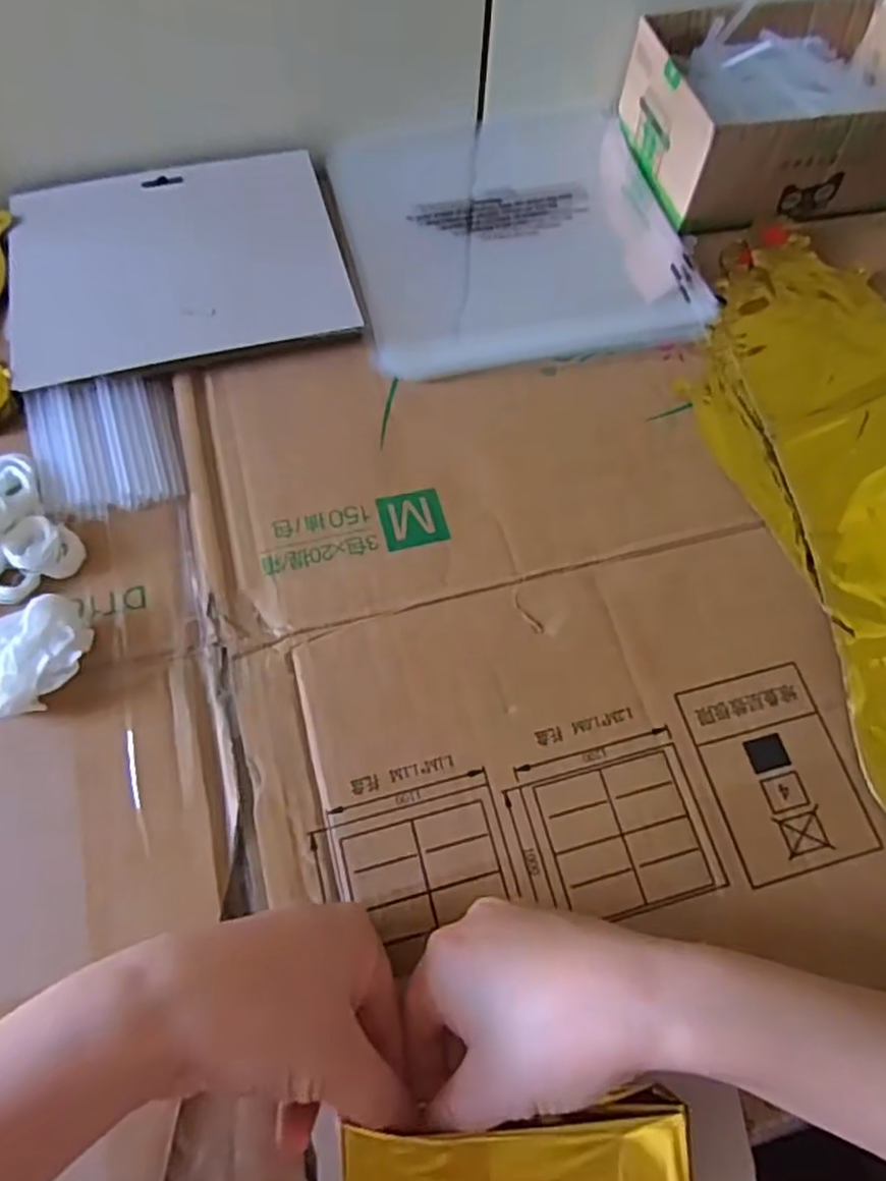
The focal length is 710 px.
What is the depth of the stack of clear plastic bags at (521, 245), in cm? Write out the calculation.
Endpoints: (353, 267), (668, 220)
Physical span: about 21.3 cm
Span in pixels = sqrt((668 - 353)^2 + (267 - 220)^2) = 318 px
Distance = focal length * physical span / span in pixels = 710 * 21.3 / 318 = 47.6 cm
